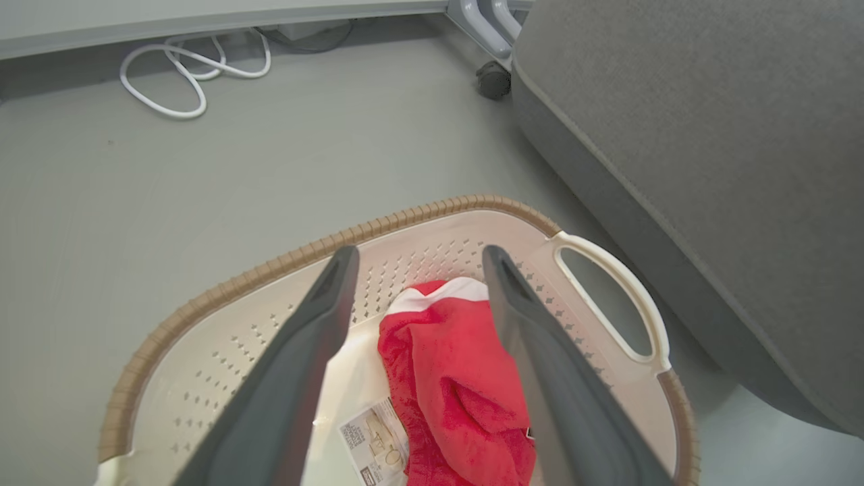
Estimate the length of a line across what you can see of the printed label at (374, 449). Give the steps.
Real span: about 4.6 cm
Endpoints: (353, 459), (406, 436)
Apparent span = sqrt((406 - 353)^2 + (459 - 436)^2) = 58 px
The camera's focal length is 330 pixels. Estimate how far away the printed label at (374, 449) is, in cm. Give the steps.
Depth = focal length * real span / apparent span = 330 * 4.6 / 58 = 26.2 cm
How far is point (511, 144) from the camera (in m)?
0.54
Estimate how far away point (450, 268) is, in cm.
30.8
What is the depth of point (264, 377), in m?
0.06
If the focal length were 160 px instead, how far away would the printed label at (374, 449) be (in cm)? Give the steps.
Depth = focal length * real span / apparent span = 160 * 4.6 / 58 = 12.7 cm
